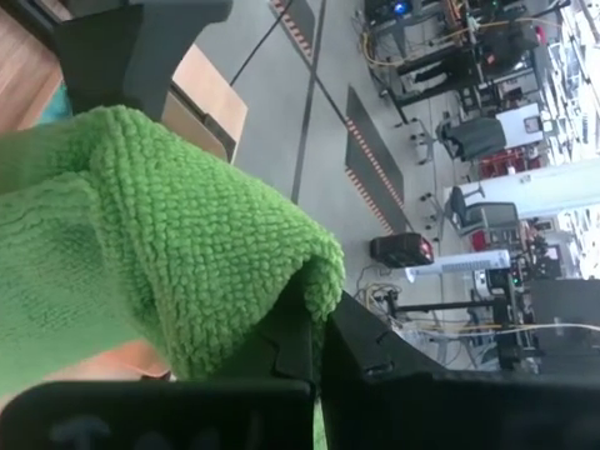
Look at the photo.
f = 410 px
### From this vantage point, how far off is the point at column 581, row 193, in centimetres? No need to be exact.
It's about 472 centimetres away.

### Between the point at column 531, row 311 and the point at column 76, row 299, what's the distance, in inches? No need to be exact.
Around 124 inches, point to point.

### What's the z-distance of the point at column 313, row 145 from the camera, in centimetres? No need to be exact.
The depth is 284 centimetres.

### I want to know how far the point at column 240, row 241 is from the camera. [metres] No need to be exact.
I'd estimate 0.08 metres.

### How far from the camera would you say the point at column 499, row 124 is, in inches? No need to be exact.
Estimated at 196 inches.

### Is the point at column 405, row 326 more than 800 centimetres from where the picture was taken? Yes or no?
No.

